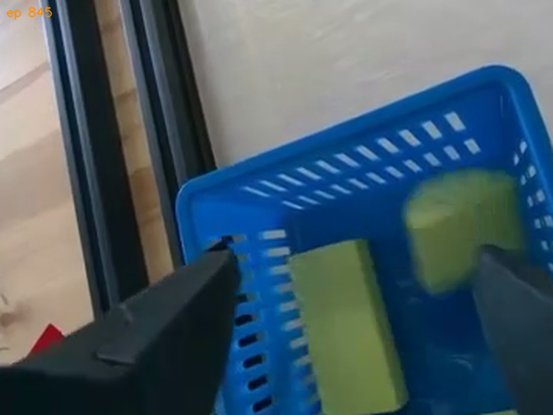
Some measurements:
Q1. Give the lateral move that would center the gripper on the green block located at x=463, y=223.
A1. Estimate: 1.4 in right.

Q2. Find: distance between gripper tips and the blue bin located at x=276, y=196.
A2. The fingertips are 2.8 in from the blue bin located at x=276, y=196.

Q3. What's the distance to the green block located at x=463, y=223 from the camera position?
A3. It's about 6.0 in away.

